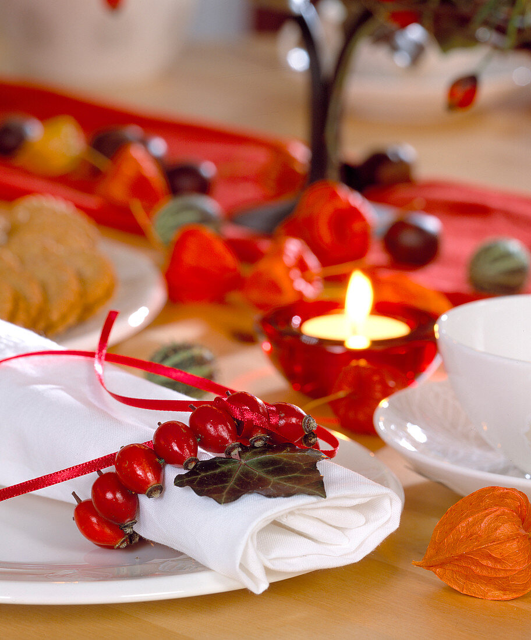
How far is the biscuit located at column 52, row 285 from me, looking through this camera? Report lengths in m.
Answer:
0.553 m.
From where this photo was taken, how far away is the lit tealight candle? Report lengths in m.
Answer:
0.516 m.
hey which is further back, the spot at pixel column 293, row 534 or the green seed pod located at column 184, row 363
Answer:
The green seed pod located at column 184, row 363.
